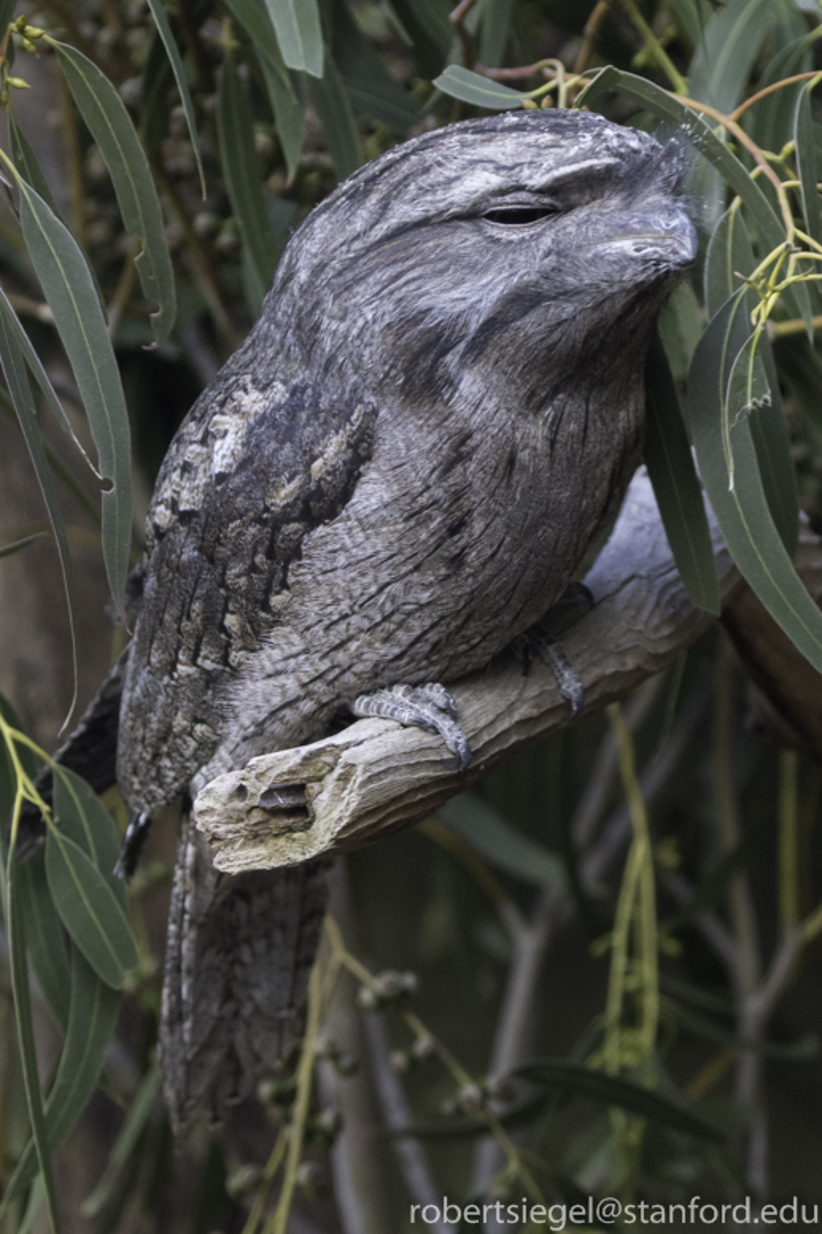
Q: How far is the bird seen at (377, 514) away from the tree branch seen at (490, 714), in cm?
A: 10.3
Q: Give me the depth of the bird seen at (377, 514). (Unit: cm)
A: 58.7
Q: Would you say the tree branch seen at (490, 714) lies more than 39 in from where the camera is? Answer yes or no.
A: No.
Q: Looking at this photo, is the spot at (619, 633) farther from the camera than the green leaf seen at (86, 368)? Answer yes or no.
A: Yes.
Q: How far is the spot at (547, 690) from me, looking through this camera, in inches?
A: 25.9
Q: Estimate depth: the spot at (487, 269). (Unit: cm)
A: 56.2
